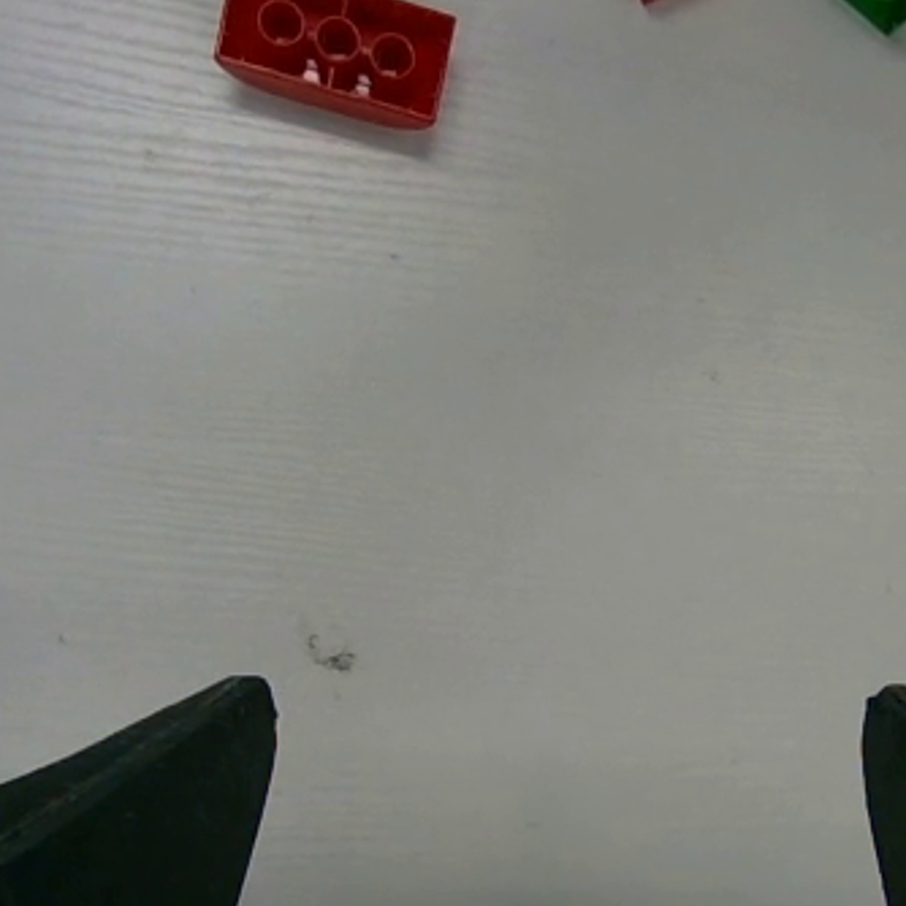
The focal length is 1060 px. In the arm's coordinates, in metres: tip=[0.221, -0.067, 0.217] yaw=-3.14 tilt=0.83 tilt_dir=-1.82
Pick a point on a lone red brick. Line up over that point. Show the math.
Lone red brick: at (337, 39)
Spot straight below the gripper: (419, 584)
Gap right in the picture ≈ -0.024 m
Gap up in the picture ≈ 0.164 m
Picture right, in the arm's axes = (cos(yaw), sin(yaw)) = (cos(-3.14), sin(-3.14)) = (-1.000, -0.002)
Picture up, in the arm's axes = (-sin(yaw), cos(yaw)) = (0.002, -1.000)
Move = gap right × picture right + gap up × picture up = -0.024 × (-1.000, -0.002) + 0.164 × (0.002, -1.000) = (0.024, -0.164) m
New position = tip + move = (0.221, -0.067) + (0.024, -0.164) = (0.245, -0.231) m
Length of the move = √(0.024² + (-0.164)²) = 0.166 m
Lined up already (within 0.02 m)? 0.166 ≥ 0.02, so no
